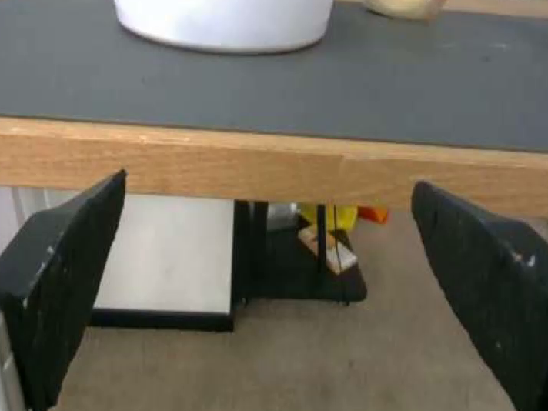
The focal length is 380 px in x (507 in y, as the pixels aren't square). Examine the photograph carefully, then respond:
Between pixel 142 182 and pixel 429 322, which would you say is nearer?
pixel 142 182

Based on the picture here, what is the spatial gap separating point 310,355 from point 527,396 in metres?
1.09

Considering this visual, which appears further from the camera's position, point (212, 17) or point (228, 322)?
point (228, 322)

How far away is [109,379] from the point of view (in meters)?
0.97

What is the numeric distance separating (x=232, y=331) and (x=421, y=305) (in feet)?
2.17

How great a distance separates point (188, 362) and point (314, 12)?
2.997ft

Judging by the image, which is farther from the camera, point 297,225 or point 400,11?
point 297,225

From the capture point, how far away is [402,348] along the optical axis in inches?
47.41

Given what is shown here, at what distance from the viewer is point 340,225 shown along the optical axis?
4.753ft

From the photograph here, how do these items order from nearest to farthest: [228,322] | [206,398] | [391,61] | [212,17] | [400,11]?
[212,17], [391,61], [400,11], [206,398], [228,322]

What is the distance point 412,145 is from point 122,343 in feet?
3.43

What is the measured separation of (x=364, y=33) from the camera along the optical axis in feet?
1.26

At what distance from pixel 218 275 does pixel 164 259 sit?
0.519 feet

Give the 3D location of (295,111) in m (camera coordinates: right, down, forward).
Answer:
(0.011, -0.041, 0.218)

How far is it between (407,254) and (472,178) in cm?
138.1

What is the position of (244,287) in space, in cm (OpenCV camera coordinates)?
(-9.6, 19.1, 117.1)

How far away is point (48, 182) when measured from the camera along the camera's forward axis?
0.593ft

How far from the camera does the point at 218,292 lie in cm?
110.6

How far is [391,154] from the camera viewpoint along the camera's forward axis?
19.5cm

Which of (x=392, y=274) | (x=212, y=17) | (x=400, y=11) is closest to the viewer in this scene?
(x=212, y=17)

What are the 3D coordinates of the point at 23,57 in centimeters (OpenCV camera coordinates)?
(-17.2, -7.6, 23.8)

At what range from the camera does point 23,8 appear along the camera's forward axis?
338mm

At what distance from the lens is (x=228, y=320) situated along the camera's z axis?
113.0cm
